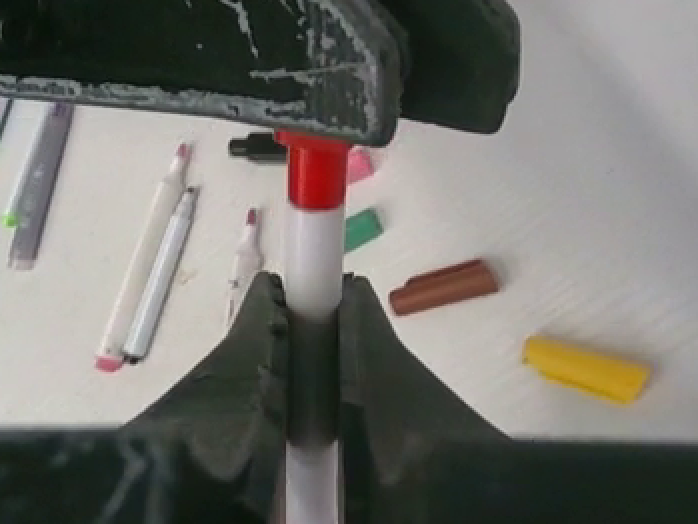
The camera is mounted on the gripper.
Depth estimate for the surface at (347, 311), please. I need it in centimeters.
Approximately 12.2 centimeters.
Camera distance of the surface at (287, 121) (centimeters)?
9.9 centimeters.
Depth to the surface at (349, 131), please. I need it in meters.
About 0.093 meters.
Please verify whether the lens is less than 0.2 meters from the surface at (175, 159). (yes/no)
No
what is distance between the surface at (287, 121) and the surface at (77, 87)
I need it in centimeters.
Somewhere around 3.7 centimeters.
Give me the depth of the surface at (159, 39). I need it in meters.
0.109 meters from the camera.
